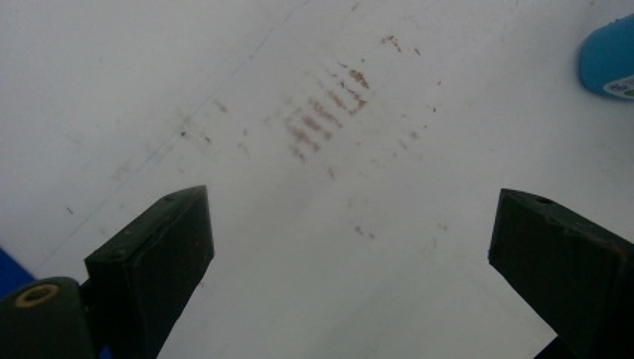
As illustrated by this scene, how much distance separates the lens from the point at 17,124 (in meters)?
0.209

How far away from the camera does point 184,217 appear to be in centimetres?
7.8

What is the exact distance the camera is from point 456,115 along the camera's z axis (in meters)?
0.241

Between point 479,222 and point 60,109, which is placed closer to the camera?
point 60,109

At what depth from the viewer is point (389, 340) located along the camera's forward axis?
0.817 ft

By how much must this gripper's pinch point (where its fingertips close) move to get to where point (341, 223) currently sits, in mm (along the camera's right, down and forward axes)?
(8, 24, 125)

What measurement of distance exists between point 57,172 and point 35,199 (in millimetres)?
23

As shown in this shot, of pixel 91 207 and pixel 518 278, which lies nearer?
pixel 518 278

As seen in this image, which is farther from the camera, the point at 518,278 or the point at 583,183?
the point at 583,183

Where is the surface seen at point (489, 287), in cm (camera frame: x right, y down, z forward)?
(13.6, 8.5, 25.5)

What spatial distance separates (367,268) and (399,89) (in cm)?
13.4

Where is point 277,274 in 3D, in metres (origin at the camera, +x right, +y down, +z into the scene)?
(-0.029, 0.068, 0.236)

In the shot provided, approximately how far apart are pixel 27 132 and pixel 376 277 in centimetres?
25.8

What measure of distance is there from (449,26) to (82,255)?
0.305 metres

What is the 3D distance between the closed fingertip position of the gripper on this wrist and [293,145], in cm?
12.4

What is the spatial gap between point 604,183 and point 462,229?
4.90 inches

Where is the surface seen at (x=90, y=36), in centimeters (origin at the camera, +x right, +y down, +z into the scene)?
(-14.8, -9.4, 21.1)

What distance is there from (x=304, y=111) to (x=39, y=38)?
17.6 centimetres

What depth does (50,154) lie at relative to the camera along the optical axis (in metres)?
0.213

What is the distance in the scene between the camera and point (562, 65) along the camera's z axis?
0.248m

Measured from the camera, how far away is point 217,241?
229 mm

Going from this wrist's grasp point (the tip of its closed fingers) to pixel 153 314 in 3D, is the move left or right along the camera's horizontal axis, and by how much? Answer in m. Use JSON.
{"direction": "left", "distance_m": 0.043}

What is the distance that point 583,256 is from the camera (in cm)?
6.2

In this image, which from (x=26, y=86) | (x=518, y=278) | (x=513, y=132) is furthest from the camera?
(x=513, y=132)

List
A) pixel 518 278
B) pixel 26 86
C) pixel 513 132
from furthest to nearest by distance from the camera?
pixel 513 132 > pixel 26 86 > pixel 518 278

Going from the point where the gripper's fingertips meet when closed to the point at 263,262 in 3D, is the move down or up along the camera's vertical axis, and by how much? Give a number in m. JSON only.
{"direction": "down", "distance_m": 0.052}

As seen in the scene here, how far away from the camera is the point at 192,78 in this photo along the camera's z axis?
0.220 meters
